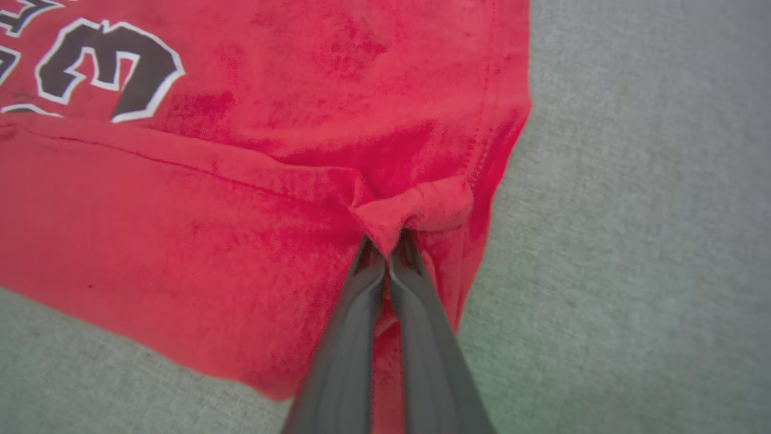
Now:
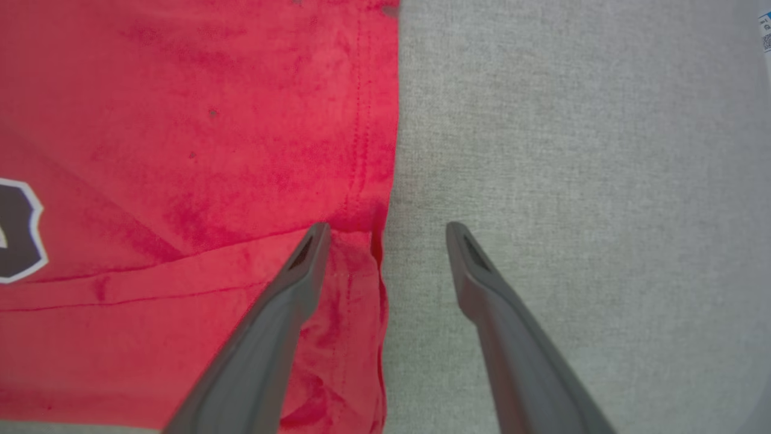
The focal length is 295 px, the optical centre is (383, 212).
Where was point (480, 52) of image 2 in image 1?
[693, 341]
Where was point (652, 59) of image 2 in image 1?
out of view
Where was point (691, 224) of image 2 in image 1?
out of view
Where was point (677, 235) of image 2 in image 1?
out of view
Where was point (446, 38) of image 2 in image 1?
[655, 314]
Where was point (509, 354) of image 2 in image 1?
on the gripper
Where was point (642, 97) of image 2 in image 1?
out of view
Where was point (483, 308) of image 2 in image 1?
on the gripper
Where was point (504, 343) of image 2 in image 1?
on the gripper
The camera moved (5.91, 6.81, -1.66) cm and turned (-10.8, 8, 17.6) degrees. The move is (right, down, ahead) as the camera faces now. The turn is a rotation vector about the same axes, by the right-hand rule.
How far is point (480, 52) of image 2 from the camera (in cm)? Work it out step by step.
Same point in image 1: (693, 341)
Lens distortion: too large to triangulate
Estimated depth ≈ 13.8 cm
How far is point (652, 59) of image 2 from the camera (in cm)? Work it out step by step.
Same point in image 1: out of view, so can't triangulate
Estimated depth ≈ 15.1 cm
